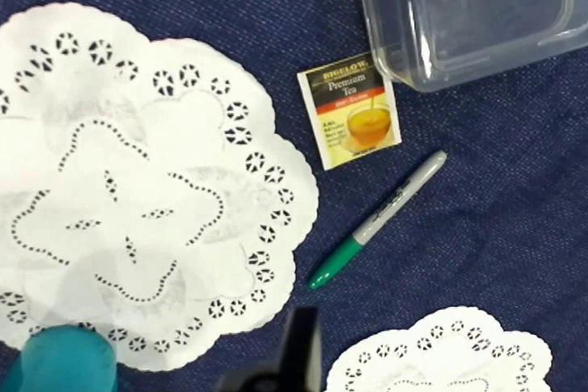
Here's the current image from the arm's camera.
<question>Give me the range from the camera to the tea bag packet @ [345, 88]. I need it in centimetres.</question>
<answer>36.3 centimeters</answer>
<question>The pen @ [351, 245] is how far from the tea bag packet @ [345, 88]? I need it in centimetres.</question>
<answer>10.7 centimeters</answer>
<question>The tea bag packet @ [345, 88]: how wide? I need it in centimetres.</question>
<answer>5.5 centimeters</answer>
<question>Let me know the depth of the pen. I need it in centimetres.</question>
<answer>41.3 centimeters</answer>
